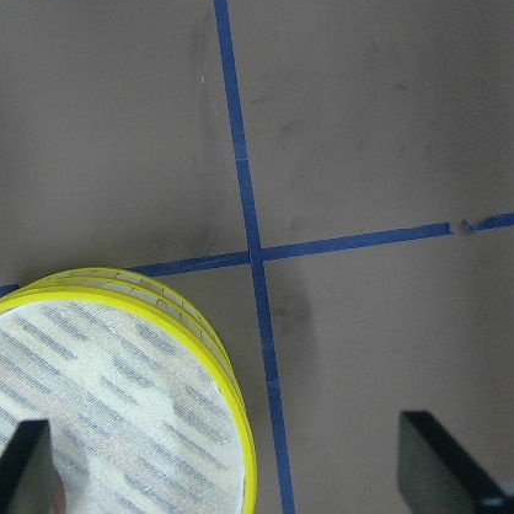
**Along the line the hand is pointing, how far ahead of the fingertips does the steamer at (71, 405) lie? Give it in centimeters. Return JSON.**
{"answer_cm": 20.5}

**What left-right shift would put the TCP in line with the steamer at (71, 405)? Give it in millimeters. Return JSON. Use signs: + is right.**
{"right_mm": -82}

